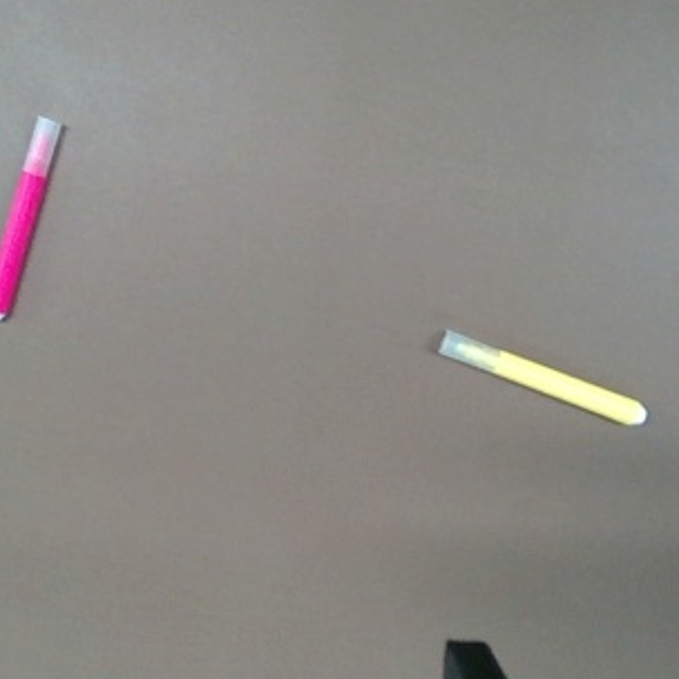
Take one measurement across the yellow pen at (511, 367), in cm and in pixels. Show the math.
Real size ≈ 13.7 cm
Edge pixels: (438, 340), (645, 418)
Apparent size = √((645 − 438)² + (418 − 340)²) = 221 px
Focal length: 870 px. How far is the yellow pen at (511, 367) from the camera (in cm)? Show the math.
Depth = focal length × real size ÷ apparent size = 870 × 13.7 ÷ 221 = 53.9 cm
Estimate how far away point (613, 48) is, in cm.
51.4
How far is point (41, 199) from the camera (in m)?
0.55
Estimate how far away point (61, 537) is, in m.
0.59
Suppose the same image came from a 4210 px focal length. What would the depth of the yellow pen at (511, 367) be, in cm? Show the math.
Depth = focal length × real size ÷ apparent size = 4210 × 13.7 ÷ 221 = 261.0 cm
